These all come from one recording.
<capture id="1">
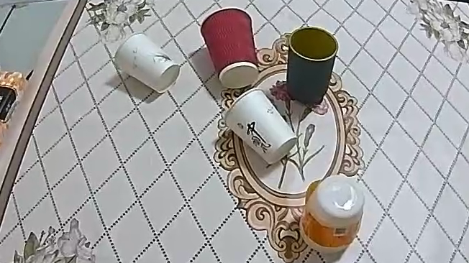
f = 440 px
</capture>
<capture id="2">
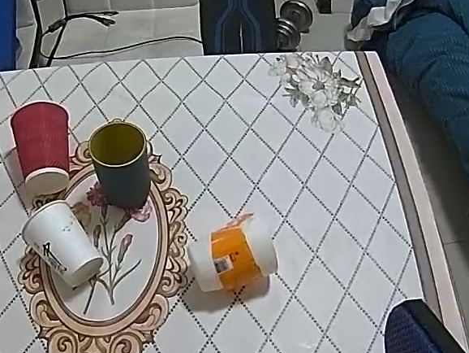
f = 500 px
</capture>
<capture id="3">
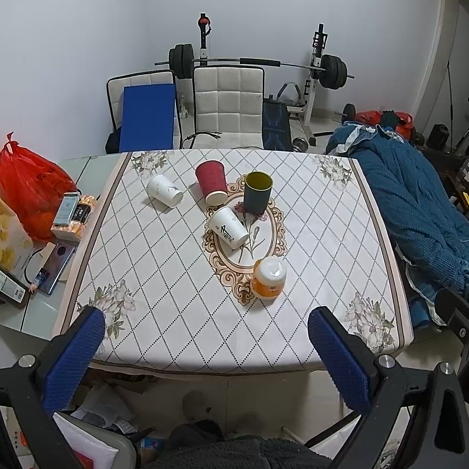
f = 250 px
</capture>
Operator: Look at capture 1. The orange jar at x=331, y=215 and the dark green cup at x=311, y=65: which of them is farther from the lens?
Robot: The dark green cup.
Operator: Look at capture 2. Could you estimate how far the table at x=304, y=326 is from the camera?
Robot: 0.562 meters.
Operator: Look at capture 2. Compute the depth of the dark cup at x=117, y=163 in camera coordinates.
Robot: 0.642 meters.
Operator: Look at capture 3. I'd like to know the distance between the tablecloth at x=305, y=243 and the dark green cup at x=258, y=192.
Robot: 0.187 meters.
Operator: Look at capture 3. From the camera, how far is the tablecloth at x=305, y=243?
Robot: 0.627 meters.
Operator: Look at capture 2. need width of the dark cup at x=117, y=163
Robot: 0.066 meters.
